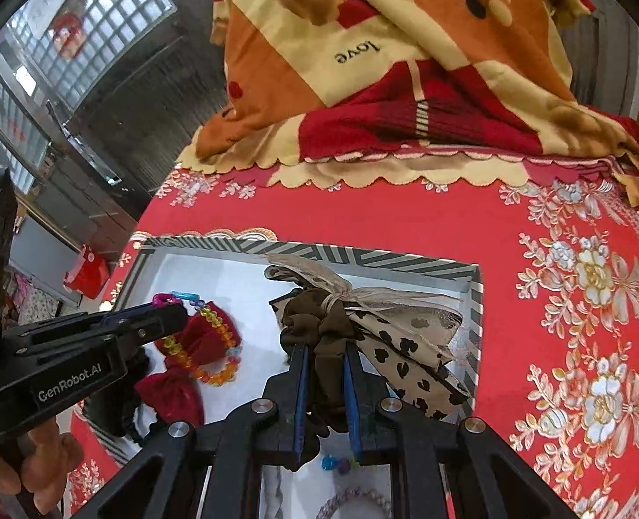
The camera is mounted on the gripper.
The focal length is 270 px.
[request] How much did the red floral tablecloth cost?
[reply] The photo can't tell us what the tablecloth cost.
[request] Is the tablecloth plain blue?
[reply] No, it is red with a floral pattern.
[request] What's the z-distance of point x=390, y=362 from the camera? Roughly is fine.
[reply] roughly 0.11 m
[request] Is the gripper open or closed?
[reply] The gripper is partly open, with brown fabric between its jaws.
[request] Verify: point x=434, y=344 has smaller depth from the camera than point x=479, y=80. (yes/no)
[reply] yes
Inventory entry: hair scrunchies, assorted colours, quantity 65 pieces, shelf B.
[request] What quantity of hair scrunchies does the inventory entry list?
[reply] The entry lists 65 pieces.
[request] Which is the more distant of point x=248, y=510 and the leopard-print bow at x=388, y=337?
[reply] the leopard-print bow at x=388, y=337
